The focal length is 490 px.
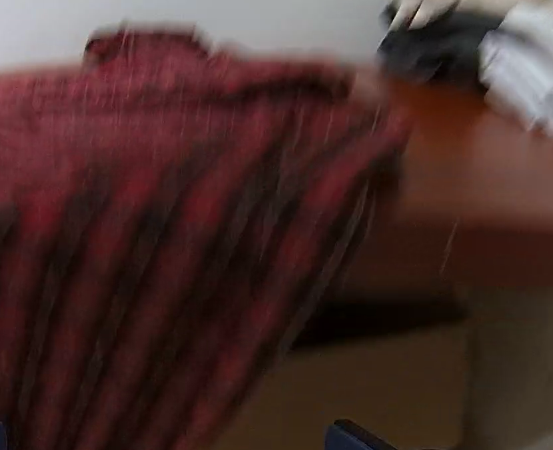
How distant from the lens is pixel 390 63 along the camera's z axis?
2.685ft

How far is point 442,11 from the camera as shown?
654 millimetres

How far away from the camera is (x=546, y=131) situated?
0.54 metres

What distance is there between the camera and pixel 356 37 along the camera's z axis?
2.798ft

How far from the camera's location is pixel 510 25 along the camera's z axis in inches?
23.31

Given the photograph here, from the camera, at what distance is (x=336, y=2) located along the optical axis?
822 millimetres

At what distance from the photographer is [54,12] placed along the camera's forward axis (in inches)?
28.98

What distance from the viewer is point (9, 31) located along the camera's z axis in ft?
2.39
